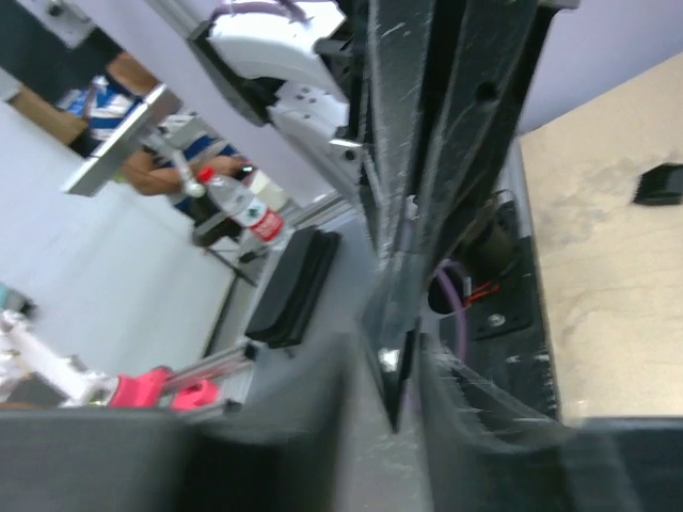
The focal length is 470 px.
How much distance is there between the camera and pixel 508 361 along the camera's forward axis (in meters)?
0.46

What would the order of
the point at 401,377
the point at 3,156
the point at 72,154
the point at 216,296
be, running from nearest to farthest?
the point at 401,377 < the point at 3,156 < the point at 72,154 < the point at 216,296

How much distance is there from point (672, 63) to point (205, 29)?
0.56 metres

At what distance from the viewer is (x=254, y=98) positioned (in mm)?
496

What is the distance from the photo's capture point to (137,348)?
248.6 cm

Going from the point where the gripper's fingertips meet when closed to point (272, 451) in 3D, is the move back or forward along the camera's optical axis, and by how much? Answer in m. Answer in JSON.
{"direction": "back", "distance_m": 0.097}

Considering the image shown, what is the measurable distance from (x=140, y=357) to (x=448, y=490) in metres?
2.67

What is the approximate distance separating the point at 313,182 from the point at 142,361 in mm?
1871

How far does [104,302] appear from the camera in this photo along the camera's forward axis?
2448mm

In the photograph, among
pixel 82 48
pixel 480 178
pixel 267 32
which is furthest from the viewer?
pixel 82 48

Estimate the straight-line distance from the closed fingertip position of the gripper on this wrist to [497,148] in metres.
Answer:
0.09

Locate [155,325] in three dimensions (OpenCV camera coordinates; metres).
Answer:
(-0.989, 0.376, 2.584)

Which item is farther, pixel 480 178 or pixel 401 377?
pixel 480 178

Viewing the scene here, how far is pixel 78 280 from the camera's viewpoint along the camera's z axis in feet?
7.88

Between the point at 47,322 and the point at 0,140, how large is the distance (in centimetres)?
90.5

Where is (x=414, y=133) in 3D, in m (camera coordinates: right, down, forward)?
(0.025, -0.041, 0.154)

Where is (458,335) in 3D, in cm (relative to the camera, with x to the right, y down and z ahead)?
(13.7, 9.3, 52.8)

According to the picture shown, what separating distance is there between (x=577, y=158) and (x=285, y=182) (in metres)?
0.67

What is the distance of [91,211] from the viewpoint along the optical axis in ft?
8.35

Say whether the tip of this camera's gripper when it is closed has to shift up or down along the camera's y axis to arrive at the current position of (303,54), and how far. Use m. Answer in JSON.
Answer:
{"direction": "up", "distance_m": 0.179}

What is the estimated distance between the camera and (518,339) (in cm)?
46.7

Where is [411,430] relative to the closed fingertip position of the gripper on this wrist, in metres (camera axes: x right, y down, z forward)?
(0.063, 0.162, 0.350)

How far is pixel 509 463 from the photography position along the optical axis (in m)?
0.04

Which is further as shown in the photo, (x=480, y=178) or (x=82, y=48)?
(x=82, y=48)

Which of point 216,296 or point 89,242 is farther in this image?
point 216,296

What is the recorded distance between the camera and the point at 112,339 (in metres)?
2.42

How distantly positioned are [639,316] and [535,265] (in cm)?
13.3
